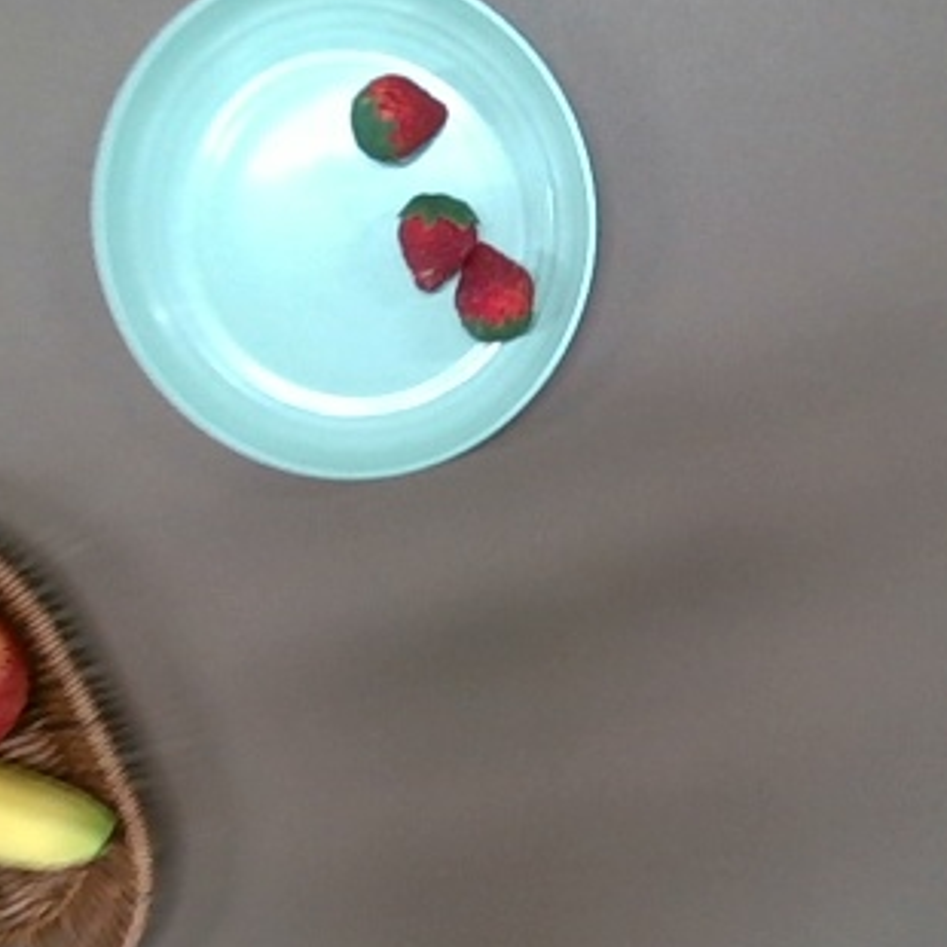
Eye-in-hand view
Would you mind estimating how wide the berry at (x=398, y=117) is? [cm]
Close to 3.2 centimetres.
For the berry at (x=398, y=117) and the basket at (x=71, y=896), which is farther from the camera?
The basket is the farther one.
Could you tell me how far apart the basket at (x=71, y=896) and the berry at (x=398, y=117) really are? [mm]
That's roughly 388 millimetres.
